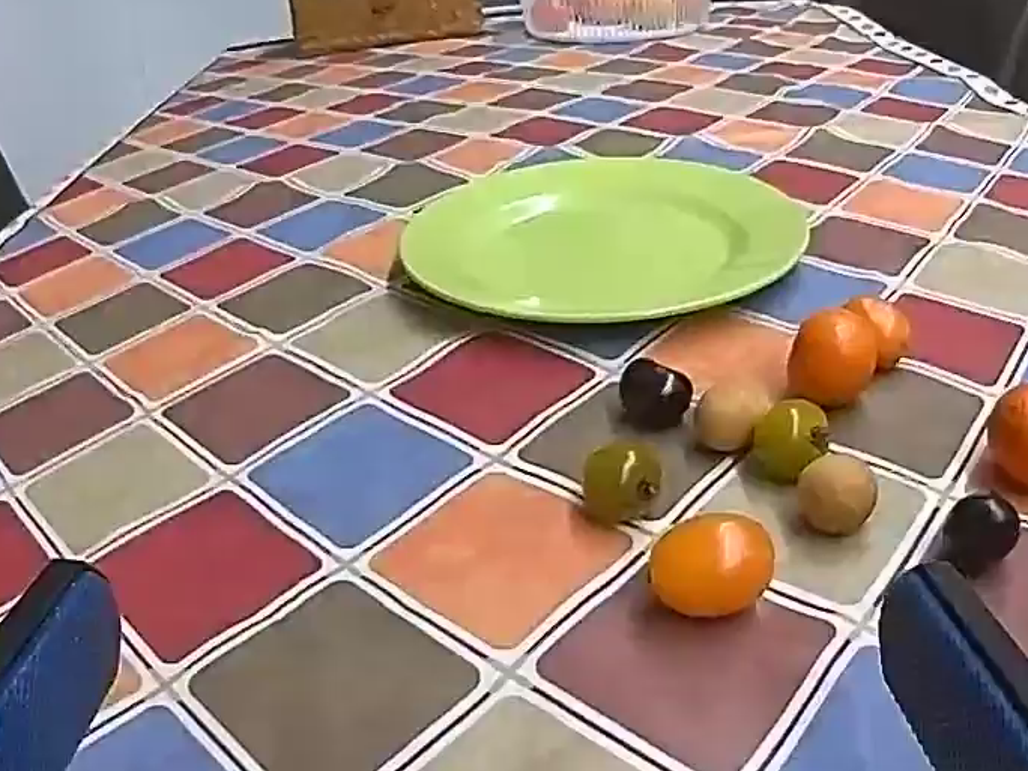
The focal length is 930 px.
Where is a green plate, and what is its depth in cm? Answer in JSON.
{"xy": [564, 238], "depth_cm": 52.0}
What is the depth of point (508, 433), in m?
0.362
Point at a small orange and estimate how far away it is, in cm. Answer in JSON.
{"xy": [714, 562], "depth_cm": 25.4}
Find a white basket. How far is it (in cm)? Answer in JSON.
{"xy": [604, 0], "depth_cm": 104.9}
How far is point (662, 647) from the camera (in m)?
0.255
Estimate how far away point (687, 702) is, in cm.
23.6
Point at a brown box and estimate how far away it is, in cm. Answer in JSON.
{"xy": [397, 0], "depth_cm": 114.5}
